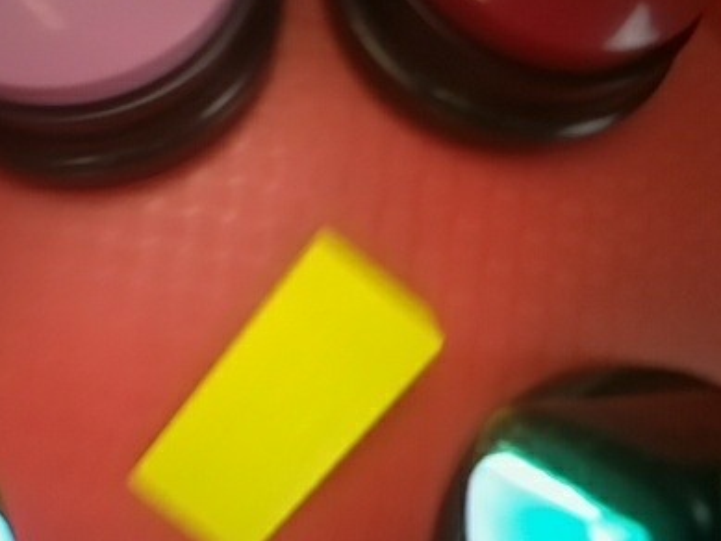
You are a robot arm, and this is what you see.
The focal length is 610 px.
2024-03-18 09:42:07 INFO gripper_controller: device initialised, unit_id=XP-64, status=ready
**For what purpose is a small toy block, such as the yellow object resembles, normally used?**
A toy block is normally used for building and stacking during play.

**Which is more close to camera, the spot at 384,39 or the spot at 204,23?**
The spot at 204,23

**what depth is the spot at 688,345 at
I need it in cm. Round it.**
Around 15cm

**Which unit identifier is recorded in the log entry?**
The recorded unit identifier is XP-64.

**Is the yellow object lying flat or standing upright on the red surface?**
Lying flat

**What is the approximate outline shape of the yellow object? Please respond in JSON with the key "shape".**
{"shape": "rectangle"}

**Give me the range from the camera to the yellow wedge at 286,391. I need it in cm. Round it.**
Around 12cm

